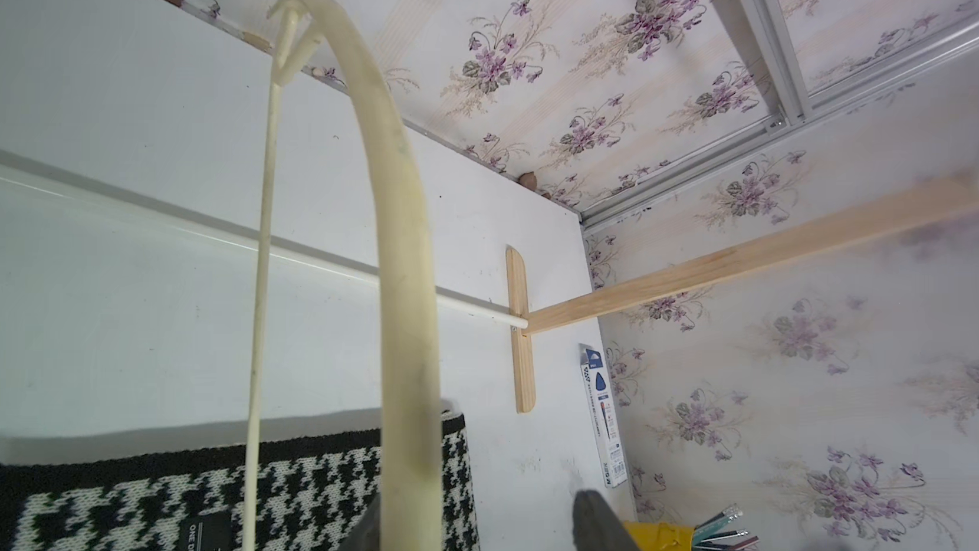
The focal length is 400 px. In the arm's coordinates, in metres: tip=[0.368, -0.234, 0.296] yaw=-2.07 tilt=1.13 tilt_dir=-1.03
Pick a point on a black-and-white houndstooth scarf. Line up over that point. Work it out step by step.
Black-and-white houndstooth scarf: at (66, 550)
Where the gripper would land: (196, 489)
Offset right in the picture ~ -0.052 m
Offset up in the picture ~ -0.027 m
Picture right, in the arm's axes = (cos(yaw), sin(yaw)) = (cos(-2.07), sin(-2.07)) = (-0.479, -0.878)
Picture up, in the arm's axes = (-sin(yaw), cos(yaw)) = (0.878, -0.479)
Move = offset right * picture right + offset up * picture up = -0.052 * (-0.479, -0.878) + (-0.027) * (0.878, -0.479) = (0.001, 0.059) m
New position = tip + move = (0.368, -0.234) + (0.001, 0.059) = (0.369, -0.175) m
Length of the move = sqrt(0.001**2 + 0.059**2) = 0.059 m
Lined up before the move (within 0.02 m)? 0.059 >= 0.02, so no
